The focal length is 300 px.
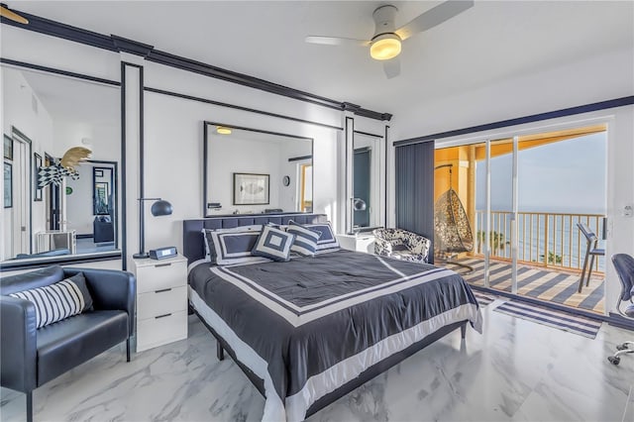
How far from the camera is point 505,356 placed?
2471 millimetres

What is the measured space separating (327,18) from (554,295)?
4.18 metres

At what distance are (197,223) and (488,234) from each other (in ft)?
12.6

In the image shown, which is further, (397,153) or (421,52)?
(397,153)

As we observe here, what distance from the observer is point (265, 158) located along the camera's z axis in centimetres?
382

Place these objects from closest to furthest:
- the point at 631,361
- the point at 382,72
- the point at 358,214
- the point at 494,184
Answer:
1. the point at 631,361
2. the point at 382,72
3. the point at 494,184
4. the point at 358,214

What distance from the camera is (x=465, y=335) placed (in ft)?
8.86

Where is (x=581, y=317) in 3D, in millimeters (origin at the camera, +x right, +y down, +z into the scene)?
(2874, 1155, 3240)

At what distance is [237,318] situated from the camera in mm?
1882

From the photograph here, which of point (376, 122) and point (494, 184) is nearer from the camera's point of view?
point (494, 184)

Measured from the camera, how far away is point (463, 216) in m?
5.09

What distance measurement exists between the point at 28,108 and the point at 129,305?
186 cm

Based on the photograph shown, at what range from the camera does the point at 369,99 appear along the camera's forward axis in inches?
174

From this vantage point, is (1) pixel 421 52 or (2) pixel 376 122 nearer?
(1) pixel 421 52

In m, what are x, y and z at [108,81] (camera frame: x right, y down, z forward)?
(-1.94, -1.20, 2.78)

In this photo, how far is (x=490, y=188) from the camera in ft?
13.8

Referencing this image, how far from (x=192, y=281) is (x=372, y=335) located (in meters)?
1.77

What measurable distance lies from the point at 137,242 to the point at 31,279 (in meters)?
0.84

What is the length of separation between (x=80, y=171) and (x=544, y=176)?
18.5 feet

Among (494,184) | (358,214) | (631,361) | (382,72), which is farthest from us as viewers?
(358,214)

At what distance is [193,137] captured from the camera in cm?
328

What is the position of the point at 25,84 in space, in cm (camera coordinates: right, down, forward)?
(-241, -104, 247)

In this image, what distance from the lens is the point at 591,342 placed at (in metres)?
2.70
